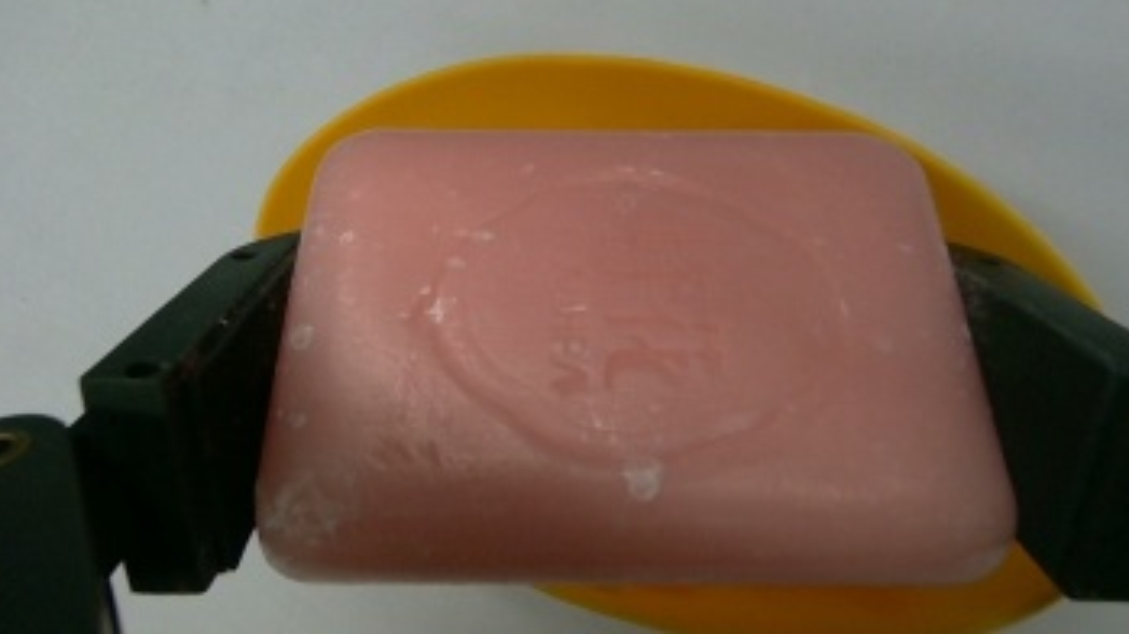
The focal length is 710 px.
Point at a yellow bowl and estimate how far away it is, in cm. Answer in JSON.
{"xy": [548, 92], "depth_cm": 11.8}
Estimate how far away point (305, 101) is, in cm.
20.1
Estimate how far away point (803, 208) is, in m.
0.082
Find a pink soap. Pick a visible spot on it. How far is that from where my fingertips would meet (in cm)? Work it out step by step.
Where the fingertips would meet: pixel (601, 286), depth: about 11.2 cm
Pink soap: pixel (629, 380), depth: about 7.2 cm
Ahead = object depth - fingertip depth = 7.2 - 11.2 = -4.0 cm
Right of the fingertips: about 0.0 cm
Down from the fingertips: about 0.7 cm
Distance = sqrt(ahead^2 + right^2 + down^2) = sqrt((-4.0)^2 + 0.0^2 + 0.7^2) = 4.1 cm
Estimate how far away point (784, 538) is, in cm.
6.7
